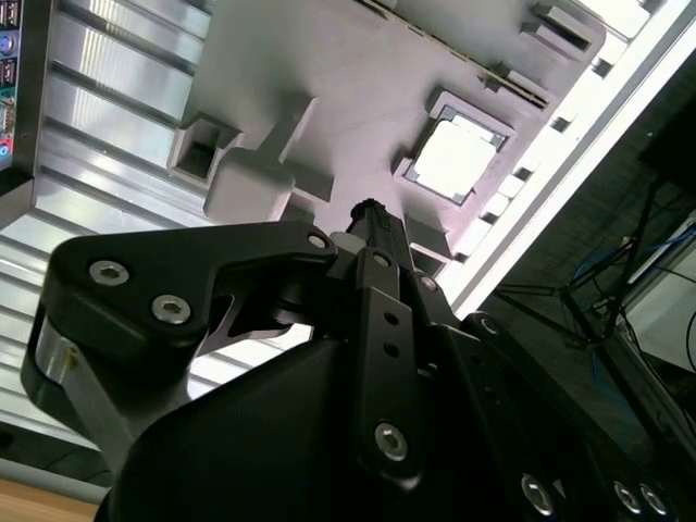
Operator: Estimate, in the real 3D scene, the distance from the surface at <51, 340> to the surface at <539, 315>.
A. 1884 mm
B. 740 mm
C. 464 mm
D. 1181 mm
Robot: D. 1181 mm
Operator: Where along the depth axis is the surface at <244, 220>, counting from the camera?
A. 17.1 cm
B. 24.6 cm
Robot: A. 17.1 cm
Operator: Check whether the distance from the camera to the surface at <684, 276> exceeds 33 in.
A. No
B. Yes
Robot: B. Yes
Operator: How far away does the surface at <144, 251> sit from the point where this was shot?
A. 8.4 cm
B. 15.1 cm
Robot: A. 8.4 cm
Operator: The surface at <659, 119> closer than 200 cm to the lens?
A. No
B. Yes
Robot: B. Yes
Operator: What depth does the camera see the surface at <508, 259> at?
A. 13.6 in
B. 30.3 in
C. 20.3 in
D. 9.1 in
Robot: A. 13.6 in
